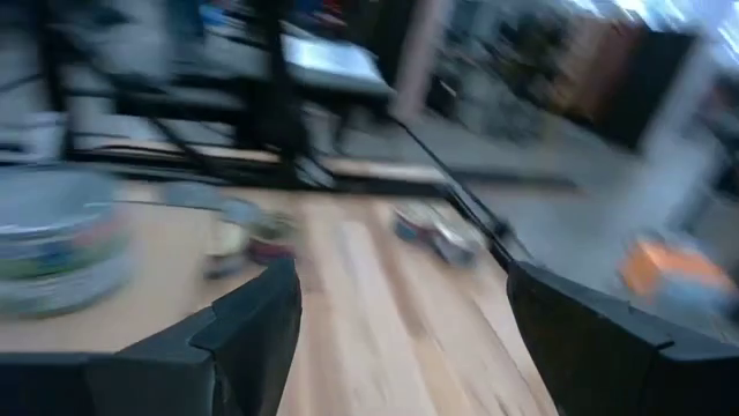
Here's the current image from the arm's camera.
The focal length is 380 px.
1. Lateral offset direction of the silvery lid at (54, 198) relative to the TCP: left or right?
left
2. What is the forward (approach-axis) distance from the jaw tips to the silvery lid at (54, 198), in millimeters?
124 millimeters
